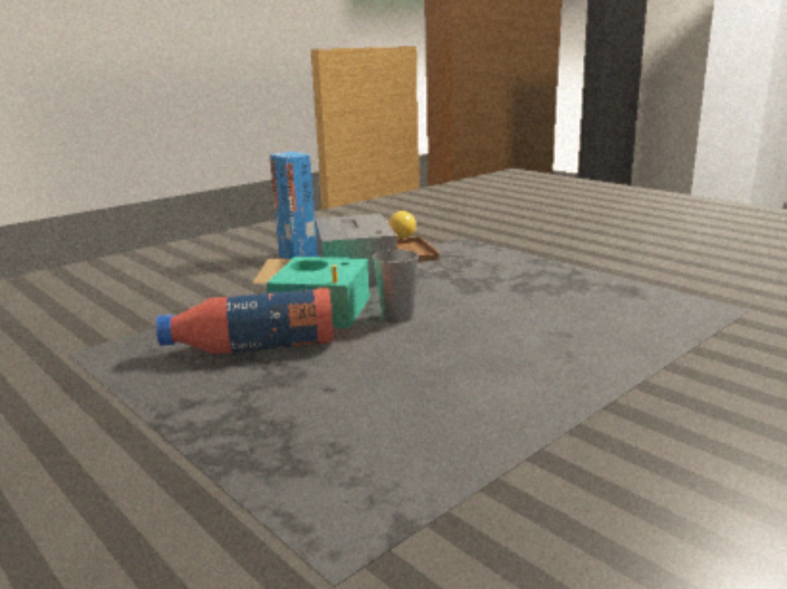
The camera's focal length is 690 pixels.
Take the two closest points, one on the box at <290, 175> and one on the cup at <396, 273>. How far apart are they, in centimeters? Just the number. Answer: 23
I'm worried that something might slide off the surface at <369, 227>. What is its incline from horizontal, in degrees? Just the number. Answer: 1
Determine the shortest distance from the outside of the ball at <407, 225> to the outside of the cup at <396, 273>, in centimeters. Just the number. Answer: 28
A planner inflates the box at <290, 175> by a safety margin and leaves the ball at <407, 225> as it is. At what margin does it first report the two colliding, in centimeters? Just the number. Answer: 13
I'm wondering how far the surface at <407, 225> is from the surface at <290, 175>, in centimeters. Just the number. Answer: 20
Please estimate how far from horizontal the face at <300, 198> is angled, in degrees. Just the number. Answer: 89
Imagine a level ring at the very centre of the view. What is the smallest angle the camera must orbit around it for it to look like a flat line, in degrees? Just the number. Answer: 21
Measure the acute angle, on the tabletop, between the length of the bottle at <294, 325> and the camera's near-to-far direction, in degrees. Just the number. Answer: 82
